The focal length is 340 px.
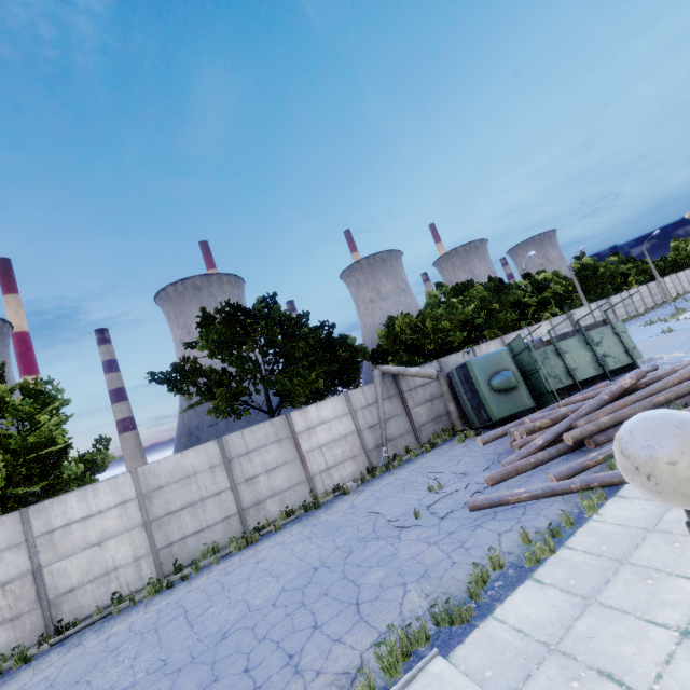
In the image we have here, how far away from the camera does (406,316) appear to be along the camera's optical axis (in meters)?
21.9

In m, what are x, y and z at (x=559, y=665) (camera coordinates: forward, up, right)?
(4.09, -3.81, 2.54)

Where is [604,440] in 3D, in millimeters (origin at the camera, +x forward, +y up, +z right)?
(9688, -2679, 7281)

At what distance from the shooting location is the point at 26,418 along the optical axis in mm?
11953

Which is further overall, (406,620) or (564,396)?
(564,396)

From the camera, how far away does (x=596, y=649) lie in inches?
163

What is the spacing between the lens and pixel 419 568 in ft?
23.0

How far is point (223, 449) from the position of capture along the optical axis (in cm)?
1320

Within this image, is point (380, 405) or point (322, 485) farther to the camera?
point (380, 405)

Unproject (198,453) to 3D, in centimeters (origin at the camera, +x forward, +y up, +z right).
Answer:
(1284, -403, -544)

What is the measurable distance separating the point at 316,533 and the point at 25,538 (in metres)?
8.66

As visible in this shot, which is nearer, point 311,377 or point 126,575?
point 126,575

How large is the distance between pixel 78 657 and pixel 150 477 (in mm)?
4729

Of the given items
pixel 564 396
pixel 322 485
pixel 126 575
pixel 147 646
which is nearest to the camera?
pixel 147 646

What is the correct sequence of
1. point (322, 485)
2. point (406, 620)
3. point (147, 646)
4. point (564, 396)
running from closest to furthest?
point (406, 620) → point (147, 646) → point (322, 485) → point (564, 396)

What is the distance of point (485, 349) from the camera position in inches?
820

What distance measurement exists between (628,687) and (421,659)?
2.41 meters

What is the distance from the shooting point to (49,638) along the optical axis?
32.6 feet

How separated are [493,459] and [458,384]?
481 centimetres

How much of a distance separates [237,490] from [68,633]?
18.5ft

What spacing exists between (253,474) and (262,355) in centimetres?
574

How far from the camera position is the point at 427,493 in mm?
10828

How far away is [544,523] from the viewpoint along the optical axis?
23.1ft
